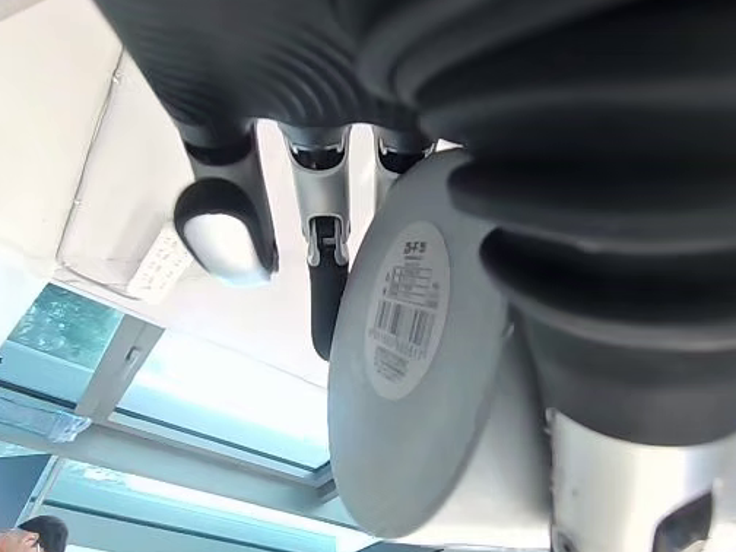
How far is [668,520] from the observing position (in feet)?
0.210

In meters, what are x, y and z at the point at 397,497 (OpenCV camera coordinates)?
(0.006, 0.044, 0.086)

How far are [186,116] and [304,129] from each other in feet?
0.081

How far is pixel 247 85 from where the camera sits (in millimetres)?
84

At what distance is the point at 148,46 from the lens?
79 millimetres

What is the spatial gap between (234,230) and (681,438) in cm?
9.5

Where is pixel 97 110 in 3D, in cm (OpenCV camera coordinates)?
(-38.7, -23.8, 68.5)

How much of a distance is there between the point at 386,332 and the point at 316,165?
5.5 cm

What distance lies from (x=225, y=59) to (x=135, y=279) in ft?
3.079

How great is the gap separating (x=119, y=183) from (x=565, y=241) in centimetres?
84.7

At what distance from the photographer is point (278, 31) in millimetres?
72

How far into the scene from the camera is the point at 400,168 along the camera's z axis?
136mm

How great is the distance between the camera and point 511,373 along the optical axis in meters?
0.071

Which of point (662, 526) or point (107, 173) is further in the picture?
point (107, 173)

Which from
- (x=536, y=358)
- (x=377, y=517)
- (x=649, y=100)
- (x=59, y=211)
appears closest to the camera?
(x=649, y=100)

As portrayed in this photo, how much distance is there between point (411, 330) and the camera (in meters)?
0.094

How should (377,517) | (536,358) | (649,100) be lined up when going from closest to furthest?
(649,100) < (536,358) < (377,517)

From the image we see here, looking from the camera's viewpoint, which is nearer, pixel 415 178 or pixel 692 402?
pixel 692 402

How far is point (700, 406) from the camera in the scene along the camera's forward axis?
55 millimetres

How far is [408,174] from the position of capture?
11.0cm

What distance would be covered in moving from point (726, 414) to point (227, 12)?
0.094 meters

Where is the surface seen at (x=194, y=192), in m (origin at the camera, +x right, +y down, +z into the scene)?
(-0.038, -0.019, 0.104)

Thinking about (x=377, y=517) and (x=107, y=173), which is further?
(x=107, y=173)
